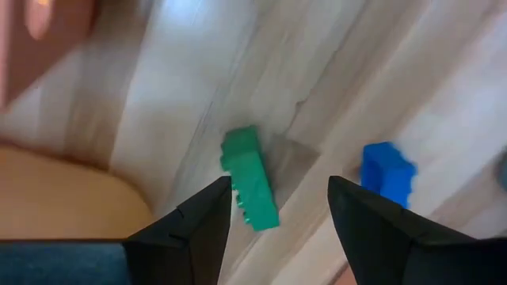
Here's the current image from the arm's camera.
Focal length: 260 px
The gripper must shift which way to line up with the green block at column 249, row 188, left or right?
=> That's left.
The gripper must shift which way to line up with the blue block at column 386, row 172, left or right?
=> That's right.
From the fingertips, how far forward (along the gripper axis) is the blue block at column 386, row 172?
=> The blue block at column 386, row 172: 4.4 cm.
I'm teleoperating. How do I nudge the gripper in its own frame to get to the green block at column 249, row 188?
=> It's 1.4 cm left, 2.2 cm down and 3.8 cm forward in the gripper's frame.
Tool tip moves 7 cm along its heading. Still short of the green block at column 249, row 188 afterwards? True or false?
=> False
